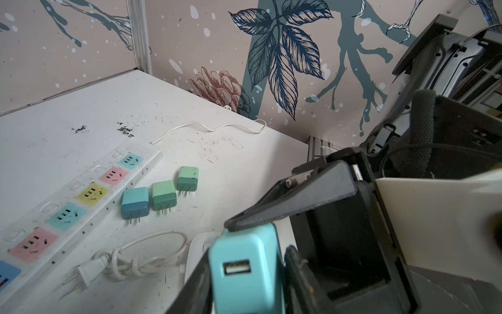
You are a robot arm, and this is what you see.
direction to move the power strip to reach the green plug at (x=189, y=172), left or right: right
Measured along the camera's axes, the move that sends the green plug at (x=189, y=172) to where the blue socket block at (x=135, y=208) is comes to 6.6 cm to the left, 5.0 cm down and 8.0 cm back.
